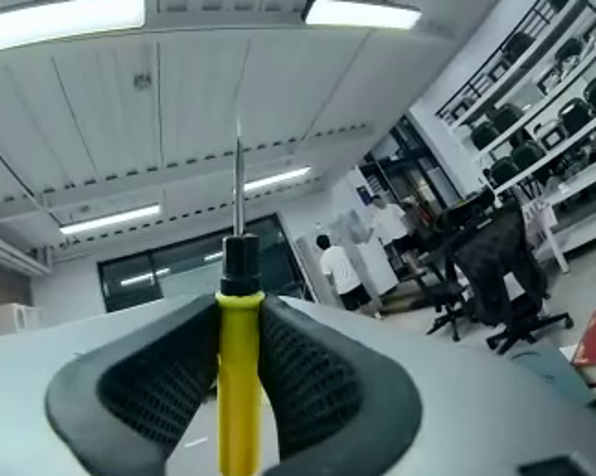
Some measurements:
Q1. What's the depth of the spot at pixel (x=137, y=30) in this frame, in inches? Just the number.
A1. 41

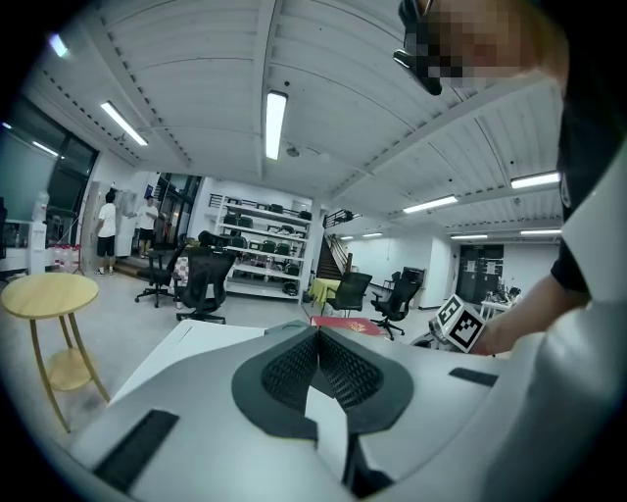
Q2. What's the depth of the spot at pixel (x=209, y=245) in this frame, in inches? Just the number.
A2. 52

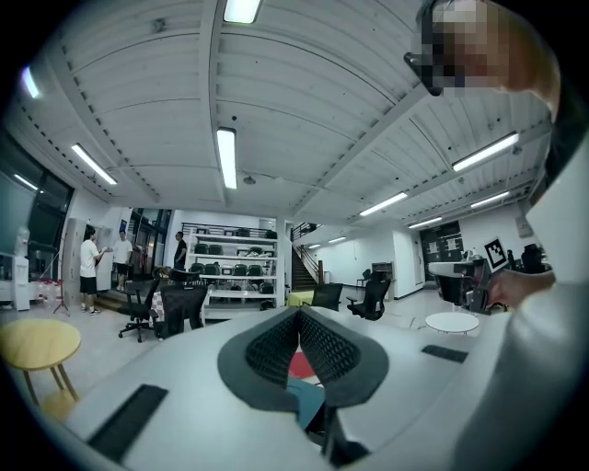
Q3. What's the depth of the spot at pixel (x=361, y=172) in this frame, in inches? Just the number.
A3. 92

